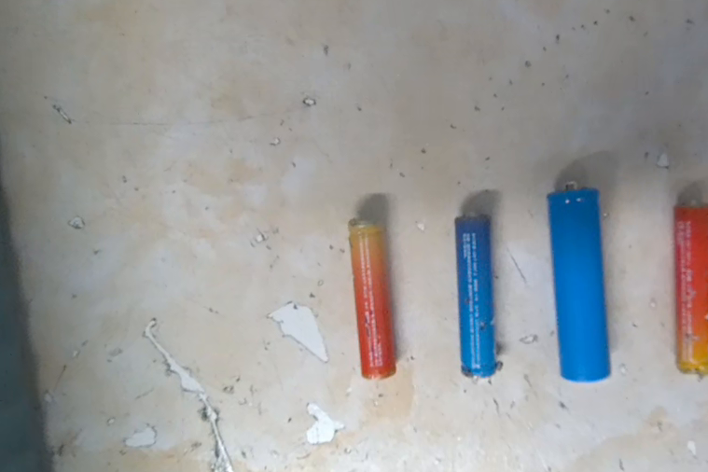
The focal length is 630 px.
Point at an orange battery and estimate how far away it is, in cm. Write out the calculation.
Position in the image: (362, 232)
Opposite edges: (365, 220), (379, 378)
Size in pixels = √((379 − 365)² + (378 − 220)²) = 159 px
Physical size ≈ 4.2 cm
Depth = focal length × physical size ÷ size in pixels = 630 × 4.2 ÷ 159 = 16.6 cm
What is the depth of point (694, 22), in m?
0.169
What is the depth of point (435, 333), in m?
0.186
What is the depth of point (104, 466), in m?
0.204
